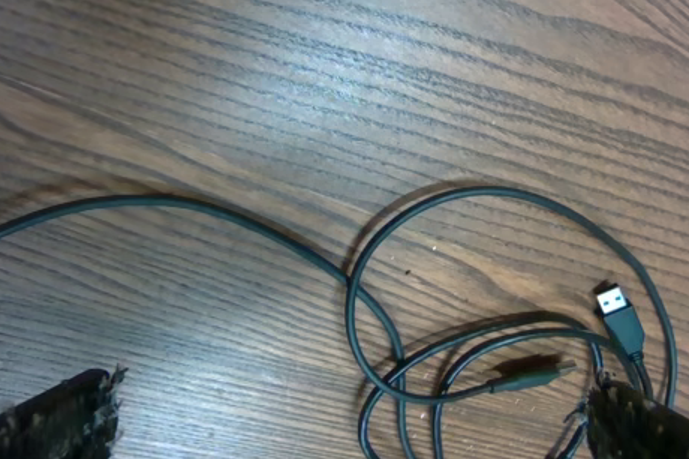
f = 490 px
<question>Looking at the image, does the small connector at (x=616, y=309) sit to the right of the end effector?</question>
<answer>yes</answer>
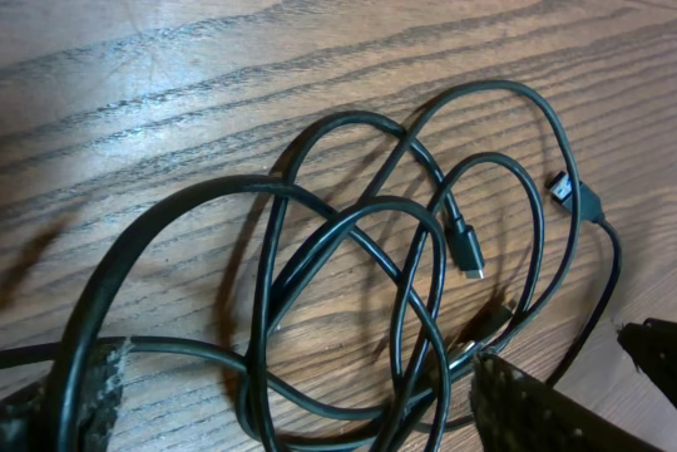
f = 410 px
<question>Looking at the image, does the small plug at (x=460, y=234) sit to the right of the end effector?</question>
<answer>yes</answer>
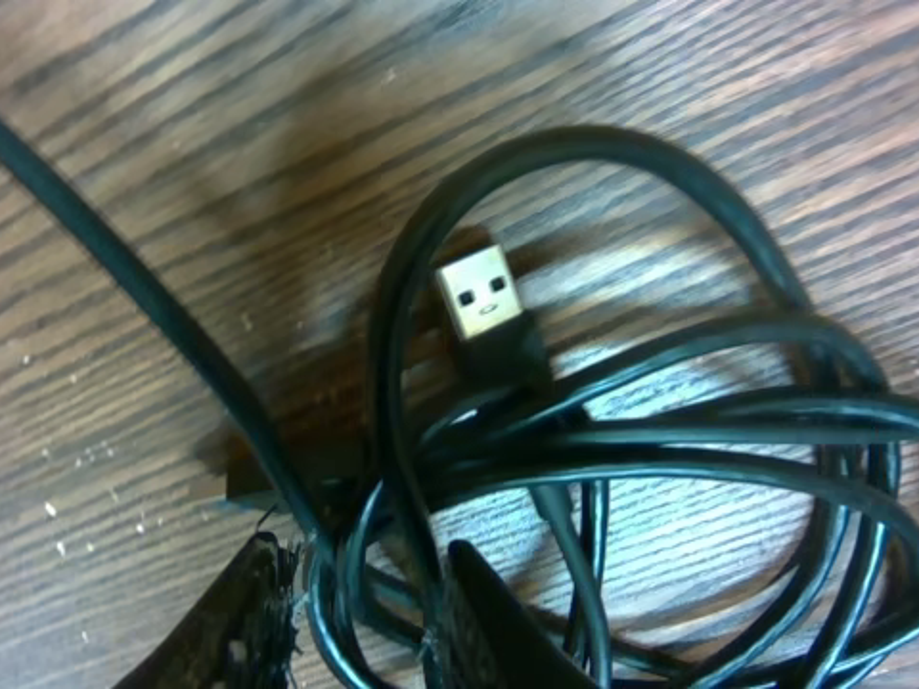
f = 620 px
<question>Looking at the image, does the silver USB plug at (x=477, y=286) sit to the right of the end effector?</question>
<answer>yes</answer>
